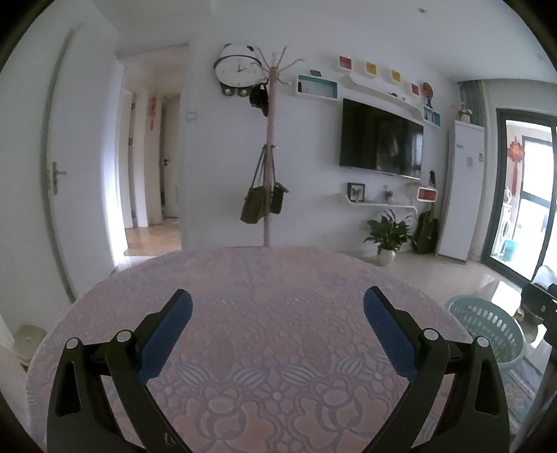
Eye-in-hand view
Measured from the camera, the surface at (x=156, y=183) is 9.1 feet away.
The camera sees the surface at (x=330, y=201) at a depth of 6.0 feet.
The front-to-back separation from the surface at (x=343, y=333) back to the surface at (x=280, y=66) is 3.6 feet.
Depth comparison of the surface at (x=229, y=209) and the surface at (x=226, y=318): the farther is the surface at (x=229, y=209).
